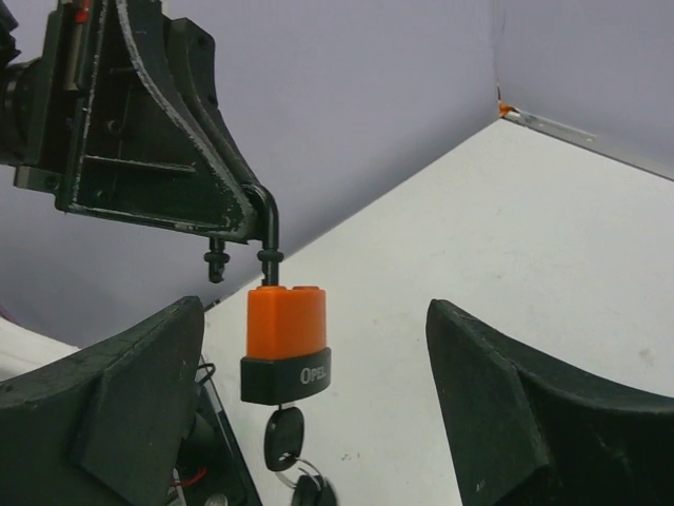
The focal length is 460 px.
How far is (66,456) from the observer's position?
0.068 m

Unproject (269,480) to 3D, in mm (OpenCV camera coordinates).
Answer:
(-81, 271, 542)

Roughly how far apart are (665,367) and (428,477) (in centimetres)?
27.8

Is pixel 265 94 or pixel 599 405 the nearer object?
pixel 599 405

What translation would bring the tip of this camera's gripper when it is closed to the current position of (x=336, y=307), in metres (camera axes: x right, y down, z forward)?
(0.006, 0.065, 0.550)

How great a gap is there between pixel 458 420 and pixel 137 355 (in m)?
0.079

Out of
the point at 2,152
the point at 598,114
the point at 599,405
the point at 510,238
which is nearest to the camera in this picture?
the point at 599,405

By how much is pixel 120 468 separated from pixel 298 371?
86 millimetres

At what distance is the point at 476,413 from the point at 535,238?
62.3cm

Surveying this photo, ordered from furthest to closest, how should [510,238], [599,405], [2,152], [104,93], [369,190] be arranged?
[369,190] > [510,238] > [2,152] > [104,93] > [599,405]

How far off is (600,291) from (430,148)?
1.480 feet

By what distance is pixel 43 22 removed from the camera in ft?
1.711

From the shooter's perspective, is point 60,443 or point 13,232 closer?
point 60,443

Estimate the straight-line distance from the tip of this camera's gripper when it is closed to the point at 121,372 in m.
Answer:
0.071

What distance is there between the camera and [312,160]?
80.1cm

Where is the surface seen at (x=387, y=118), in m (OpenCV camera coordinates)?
(0.091, -0.244, 0.834)

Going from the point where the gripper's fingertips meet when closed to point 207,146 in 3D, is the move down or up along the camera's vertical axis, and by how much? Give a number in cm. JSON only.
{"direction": "up", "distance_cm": 6.0}

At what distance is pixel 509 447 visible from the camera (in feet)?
0.284

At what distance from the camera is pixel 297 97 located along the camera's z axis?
0.729 metres

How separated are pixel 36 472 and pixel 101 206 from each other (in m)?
0.152

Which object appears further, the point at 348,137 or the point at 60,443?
the point at 348,137

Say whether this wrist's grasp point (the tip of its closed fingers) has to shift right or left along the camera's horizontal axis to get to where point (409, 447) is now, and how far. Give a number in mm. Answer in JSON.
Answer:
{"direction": "right", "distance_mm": 89}

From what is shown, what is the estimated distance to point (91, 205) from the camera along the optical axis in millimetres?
189

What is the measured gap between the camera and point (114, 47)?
0.188 meters

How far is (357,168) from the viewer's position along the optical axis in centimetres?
85.8

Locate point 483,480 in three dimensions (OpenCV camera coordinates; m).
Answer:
(0.032, 0.049, 0.100)

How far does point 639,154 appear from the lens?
729 millimetres
